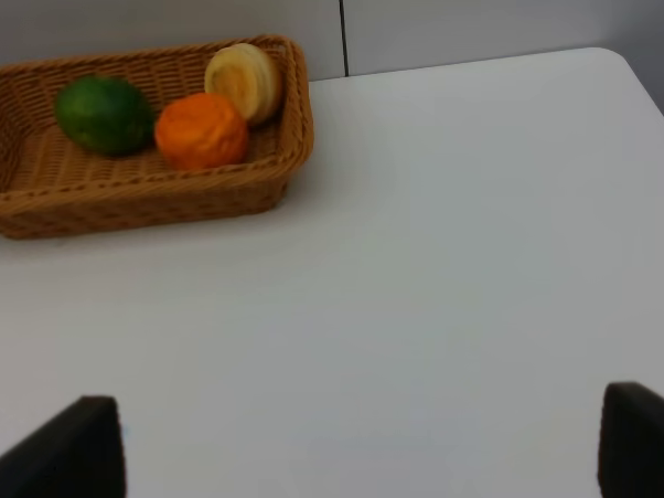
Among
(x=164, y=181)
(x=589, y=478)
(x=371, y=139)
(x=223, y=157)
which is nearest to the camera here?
(x=589, y=478)

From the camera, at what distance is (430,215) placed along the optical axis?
0.532m

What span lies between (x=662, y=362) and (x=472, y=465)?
0.143 metres

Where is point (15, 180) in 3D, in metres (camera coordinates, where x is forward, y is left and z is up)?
(0.589, 0.276, 0.060)

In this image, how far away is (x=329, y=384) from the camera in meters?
0.428

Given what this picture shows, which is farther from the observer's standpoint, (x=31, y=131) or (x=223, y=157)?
(x=31, y=131)

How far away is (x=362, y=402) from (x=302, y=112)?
241mm

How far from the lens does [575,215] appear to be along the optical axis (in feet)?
1.702

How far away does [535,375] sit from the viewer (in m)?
0.420

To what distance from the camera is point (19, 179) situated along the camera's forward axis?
588mm

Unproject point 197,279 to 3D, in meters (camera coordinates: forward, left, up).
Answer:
(0.504, 0.102, -0.023)

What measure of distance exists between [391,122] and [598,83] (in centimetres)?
20.4

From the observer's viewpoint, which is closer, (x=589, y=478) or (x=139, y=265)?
(x=589, y=478)

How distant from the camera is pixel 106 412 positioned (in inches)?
4.47

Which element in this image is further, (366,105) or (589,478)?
(366,105)

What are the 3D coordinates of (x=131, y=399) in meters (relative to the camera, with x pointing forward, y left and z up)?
(0.434, 0.130, -0.097)

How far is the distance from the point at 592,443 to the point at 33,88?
543mm

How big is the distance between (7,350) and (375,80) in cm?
42.1

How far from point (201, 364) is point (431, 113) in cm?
33.2

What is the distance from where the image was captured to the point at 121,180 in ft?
1.597

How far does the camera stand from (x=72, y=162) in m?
0.600

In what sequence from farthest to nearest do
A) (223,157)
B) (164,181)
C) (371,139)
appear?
(371,139)
(223,157)
(164,181)

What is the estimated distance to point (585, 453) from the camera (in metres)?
0.382
